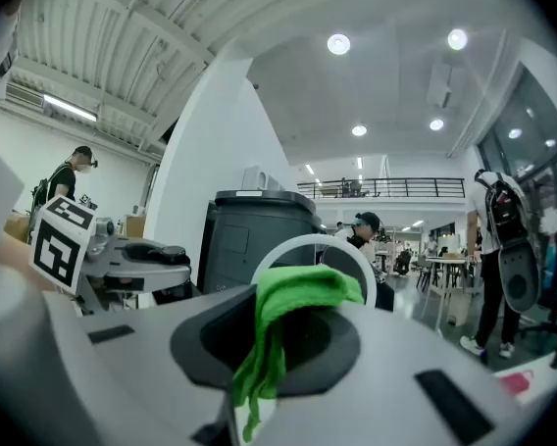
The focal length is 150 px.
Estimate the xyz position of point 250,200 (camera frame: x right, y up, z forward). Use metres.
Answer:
(-0.126, 0.101, 0.651)

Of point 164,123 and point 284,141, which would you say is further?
point 284,141

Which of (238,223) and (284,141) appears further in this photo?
(284,141)

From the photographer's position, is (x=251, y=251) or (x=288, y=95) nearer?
(x=251, y=251)

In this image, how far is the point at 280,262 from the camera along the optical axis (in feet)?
2.011

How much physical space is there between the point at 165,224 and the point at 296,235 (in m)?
0.564

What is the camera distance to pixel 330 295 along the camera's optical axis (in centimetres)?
7.2

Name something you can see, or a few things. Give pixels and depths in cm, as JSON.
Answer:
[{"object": "cloth", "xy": [274, 293], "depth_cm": 7.9}]

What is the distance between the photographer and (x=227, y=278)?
66.2 cm

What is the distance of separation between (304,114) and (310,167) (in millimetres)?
2347

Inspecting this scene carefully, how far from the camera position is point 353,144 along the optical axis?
4.873 meters

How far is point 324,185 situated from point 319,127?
231.6 centimetres

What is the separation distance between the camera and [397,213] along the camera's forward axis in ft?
14.902

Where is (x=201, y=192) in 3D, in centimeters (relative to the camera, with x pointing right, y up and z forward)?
(-38.3, 14.9, 67.5)

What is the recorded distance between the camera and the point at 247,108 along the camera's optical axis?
79.65 inches

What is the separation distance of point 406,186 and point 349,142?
103.52 inches

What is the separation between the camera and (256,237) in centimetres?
65.0

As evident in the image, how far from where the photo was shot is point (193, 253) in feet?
2.147
